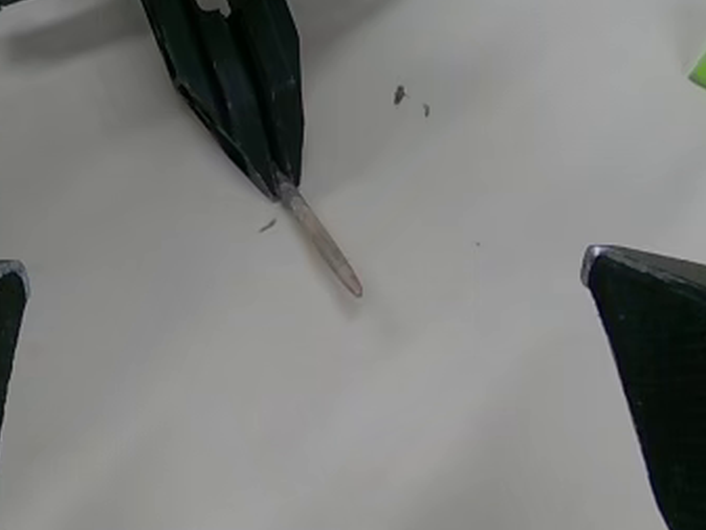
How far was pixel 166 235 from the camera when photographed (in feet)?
0.712

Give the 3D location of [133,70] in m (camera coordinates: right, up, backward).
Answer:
(-0.067, 0.060, -0.242)

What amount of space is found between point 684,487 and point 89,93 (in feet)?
0.651

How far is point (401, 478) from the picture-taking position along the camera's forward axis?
0.196m

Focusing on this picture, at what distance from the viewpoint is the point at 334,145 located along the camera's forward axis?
24.0 centimetres

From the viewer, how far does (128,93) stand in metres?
0.238

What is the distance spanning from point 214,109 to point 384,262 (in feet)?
0.203

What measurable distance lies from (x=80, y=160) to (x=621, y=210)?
156 mm

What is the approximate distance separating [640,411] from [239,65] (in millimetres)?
154

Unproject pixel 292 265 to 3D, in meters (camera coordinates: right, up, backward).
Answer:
(-0.017, 0.000, -0.220)

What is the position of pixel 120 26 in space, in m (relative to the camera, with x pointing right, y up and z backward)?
(-0.074, 0.076, -0.249)

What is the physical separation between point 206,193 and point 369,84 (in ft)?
0.214

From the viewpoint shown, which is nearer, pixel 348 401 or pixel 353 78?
pixel 348 401

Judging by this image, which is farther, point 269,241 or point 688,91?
point 688,91

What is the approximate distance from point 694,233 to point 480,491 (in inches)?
4.13

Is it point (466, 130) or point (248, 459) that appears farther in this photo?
point (466, 130)

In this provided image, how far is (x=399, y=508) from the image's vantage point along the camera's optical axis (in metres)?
0.192

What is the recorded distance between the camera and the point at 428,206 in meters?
0.236

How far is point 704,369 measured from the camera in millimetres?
84

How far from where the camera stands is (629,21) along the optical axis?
11.36 inches

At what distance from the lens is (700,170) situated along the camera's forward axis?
0.260m
